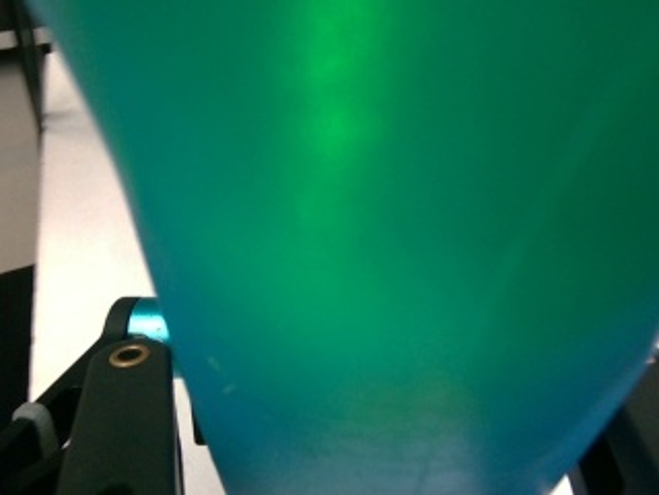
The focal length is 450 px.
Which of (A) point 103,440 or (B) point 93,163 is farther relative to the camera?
(B) point 93,163

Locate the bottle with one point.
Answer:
[425, 225]

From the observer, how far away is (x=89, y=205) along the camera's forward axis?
28.8 centimetres

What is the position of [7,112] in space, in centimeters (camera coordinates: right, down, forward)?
(-107.2, -44.9, 141.3)

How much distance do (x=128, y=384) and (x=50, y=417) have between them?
0.058 feet

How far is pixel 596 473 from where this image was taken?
7.1cm

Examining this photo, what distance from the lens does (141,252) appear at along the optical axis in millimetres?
263

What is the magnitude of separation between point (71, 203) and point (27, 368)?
11.9 cm

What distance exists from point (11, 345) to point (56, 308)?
0.342ft

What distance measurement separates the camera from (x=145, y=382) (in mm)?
69

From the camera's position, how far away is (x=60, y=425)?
75 mm

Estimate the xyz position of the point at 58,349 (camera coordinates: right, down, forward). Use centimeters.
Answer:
(-13.9, 5.2, 22.0)

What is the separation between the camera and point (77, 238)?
26.9 cm

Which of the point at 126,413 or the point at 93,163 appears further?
the point at 93,163

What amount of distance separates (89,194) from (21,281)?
0.11m

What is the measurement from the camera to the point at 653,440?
0.210ft

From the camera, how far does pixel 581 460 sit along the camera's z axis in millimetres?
75
